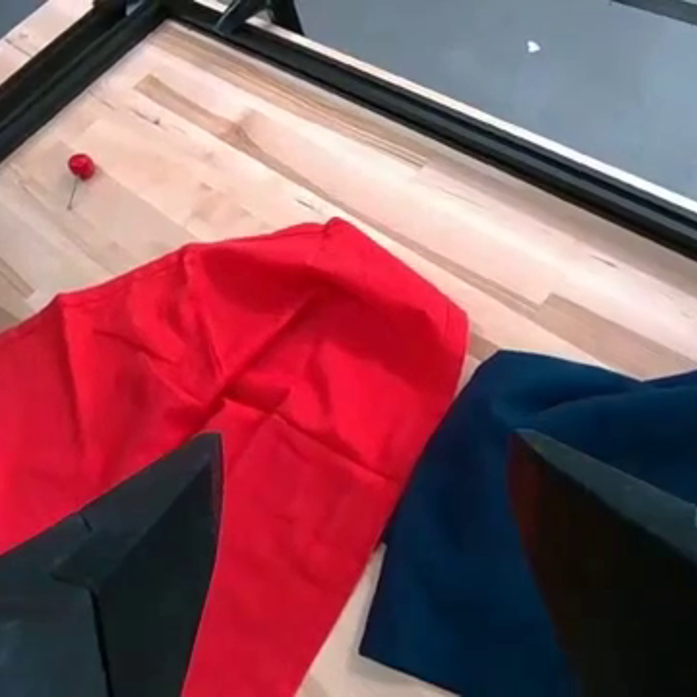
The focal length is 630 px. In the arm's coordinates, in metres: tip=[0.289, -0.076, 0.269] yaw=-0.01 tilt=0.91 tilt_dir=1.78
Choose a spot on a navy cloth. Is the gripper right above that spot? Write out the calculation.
Navy cloth: pixel (692, 428)
Where the gripper would land: (469, 628)
Offset right in the picture ≈ 0.131 m
Offset up in the picture ≈ 0.094 m
Picture right, in the arm's axes = (cos(yaw), sin(yaw)) = (cos(-0.01), sin(-0.01)) = (1.000, -0.010)
Picture up, in the arm's axes = (-sin(yaw), cos(yaw)) = (0.010, 1.000)
Move = offset right · picture right + offset up · picture up = 0.131 · (1.000, -0.010) + 0.094 · (0.010, 1.000) = (0.132, 0.093) m
Target = tip + move = (0.289, -0.076) + (0.132, 0.093) = (0.421, 0.017) m
Length of the move = √(0.132² + 0.093²) = 0.161 m
Lined up (within 0.02 m)? 0.161 ≥ 0.02, so no
